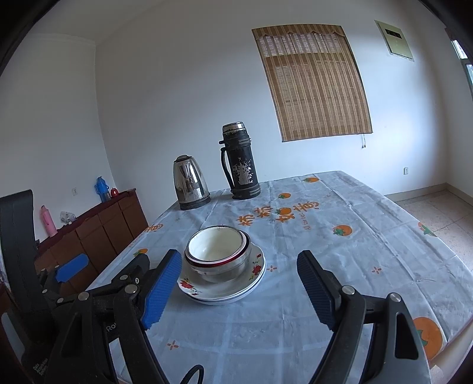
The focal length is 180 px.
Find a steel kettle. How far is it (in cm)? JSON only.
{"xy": [192, 192], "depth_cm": 82.9}
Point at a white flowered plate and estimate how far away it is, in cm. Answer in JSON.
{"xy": [191, 283], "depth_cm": 31.5}
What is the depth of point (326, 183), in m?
0.752
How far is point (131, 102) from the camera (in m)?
1.937
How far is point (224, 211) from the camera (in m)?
0.712
